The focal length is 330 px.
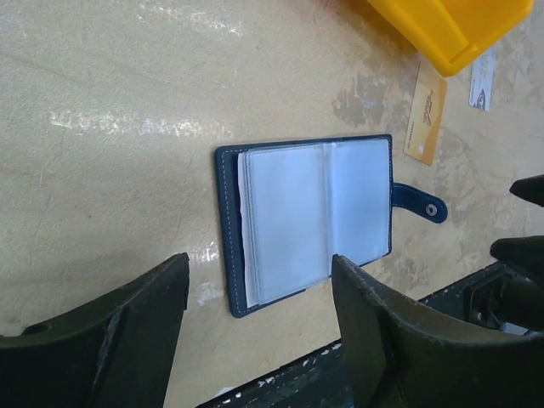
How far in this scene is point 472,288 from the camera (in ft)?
1.326

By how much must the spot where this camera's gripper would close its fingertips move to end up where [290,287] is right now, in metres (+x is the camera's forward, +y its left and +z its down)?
(0.068, -0.016, 0.028)

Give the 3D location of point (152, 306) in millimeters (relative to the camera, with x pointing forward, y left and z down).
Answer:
(101, 38, 30)

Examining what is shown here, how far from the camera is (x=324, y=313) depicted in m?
0.256

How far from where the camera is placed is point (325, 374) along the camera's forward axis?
261 millimetres

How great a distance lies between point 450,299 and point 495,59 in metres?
0.290

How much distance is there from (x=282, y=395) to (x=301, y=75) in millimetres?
222

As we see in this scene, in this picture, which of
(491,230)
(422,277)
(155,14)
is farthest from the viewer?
(491,230)

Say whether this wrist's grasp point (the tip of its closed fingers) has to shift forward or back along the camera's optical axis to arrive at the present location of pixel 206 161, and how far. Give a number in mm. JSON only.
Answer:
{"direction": "forward", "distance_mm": 33}

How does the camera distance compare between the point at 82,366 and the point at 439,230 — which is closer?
the point at 82,366

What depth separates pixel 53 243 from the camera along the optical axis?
14.2 cm

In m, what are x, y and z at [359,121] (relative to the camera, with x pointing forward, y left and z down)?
(0.254, -0.063, -0.066)

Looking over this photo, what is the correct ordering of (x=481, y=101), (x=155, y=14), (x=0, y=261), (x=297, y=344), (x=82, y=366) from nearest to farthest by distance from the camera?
(x=82, y=366)
(x=0, y=261)
(x=155, y=14)
(x=297, y=344)
(x=481, y=101)

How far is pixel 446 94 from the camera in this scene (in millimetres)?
331

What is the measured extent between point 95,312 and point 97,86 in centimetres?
10.8

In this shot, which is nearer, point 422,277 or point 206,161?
point 206,161

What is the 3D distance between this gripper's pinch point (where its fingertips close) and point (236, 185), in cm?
5.6

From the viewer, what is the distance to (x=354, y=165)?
24.0 centimetres

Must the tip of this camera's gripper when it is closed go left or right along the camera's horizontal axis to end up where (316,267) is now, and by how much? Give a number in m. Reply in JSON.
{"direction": "right", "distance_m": 0.035}

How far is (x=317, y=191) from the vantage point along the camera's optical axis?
221 millimetres

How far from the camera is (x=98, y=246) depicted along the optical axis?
15.3 centimetres

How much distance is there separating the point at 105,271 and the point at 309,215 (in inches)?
4.86

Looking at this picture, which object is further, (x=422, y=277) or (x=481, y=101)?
(x=481, y=101)

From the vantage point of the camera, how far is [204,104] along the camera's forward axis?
0.177 m

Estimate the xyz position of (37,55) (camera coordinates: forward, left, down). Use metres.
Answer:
(0.132, 0.097, -0.061)

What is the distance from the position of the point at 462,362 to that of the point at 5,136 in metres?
0.164

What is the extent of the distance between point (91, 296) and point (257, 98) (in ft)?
0.450
